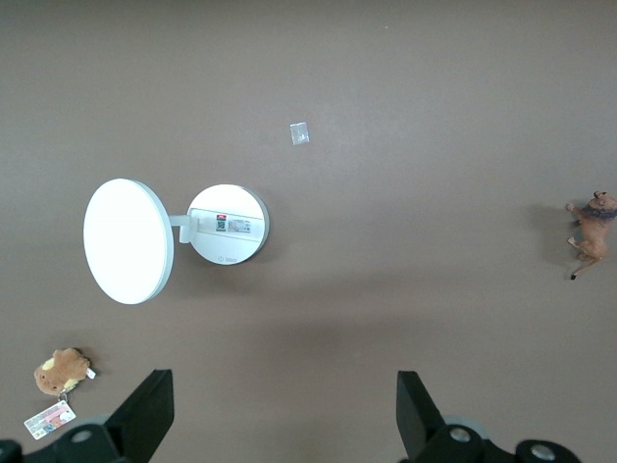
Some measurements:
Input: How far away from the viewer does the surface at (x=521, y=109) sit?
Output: The camera sees the surface at (x=521, y=109) at a depth of 53.9 centimeters.
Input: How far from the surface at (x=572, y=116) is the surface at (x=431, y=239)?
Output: From the surface at (x=431, y=239) to the surface at (x=572, y=116) it is 26.2 centimeters.
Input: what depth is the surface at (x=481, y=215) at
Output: The surface at (x=481, y=215) sits 55.6 centimeters from the camera.
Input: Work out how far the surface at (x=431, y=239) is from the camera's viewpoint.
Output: In camera coordinates, the surface at (x=431, y=239) has a depth of 56.5 centimeters.
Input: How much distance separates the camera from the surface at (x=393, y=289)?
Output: The camera sees the surface at (x=393, y=289) at a depth of 57.5 centimeters.
